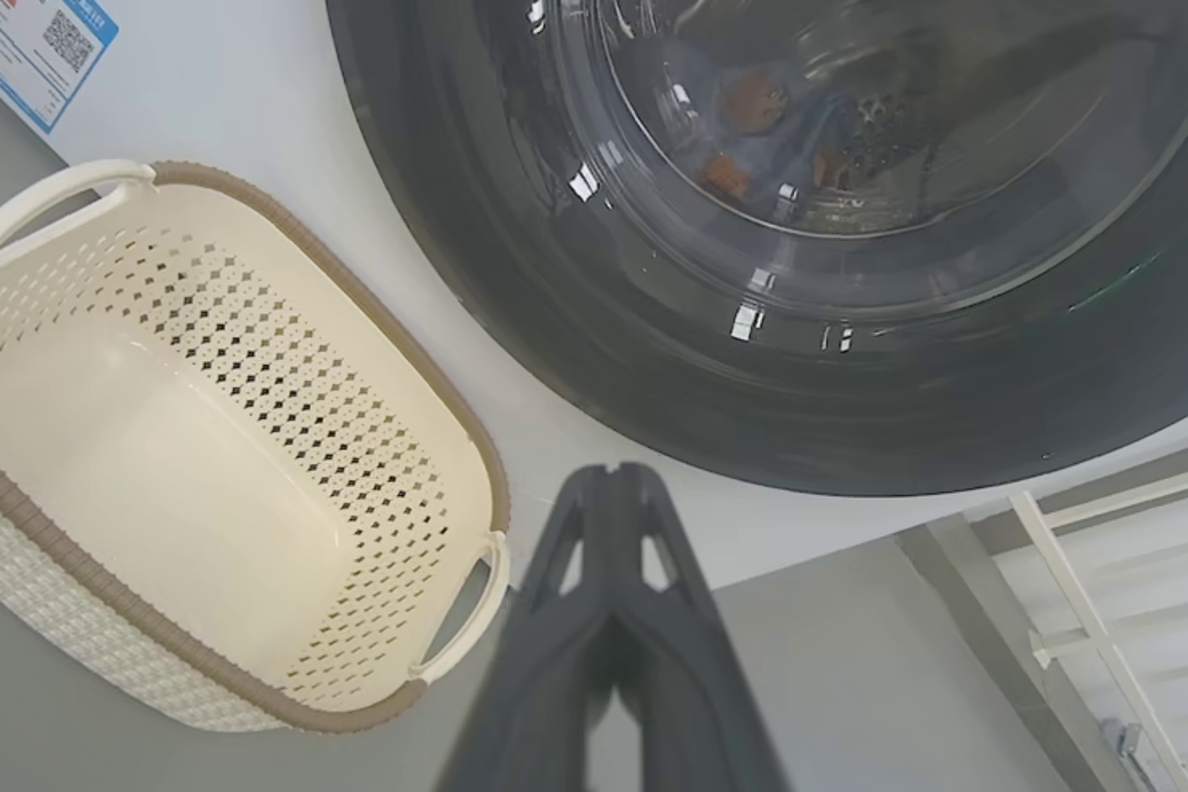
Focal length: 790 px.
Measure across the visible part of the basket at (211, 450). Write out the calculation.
Real size ≈ 23.2 cm
Edges: (38, 631), (366, 290)
Apparent size = √((366 − 38)² + (631 − 290)²) = 473 px
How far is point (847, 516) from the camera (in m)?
0.496
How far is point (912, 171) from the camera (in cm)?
38.8
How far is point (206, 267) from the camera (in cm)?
46.0
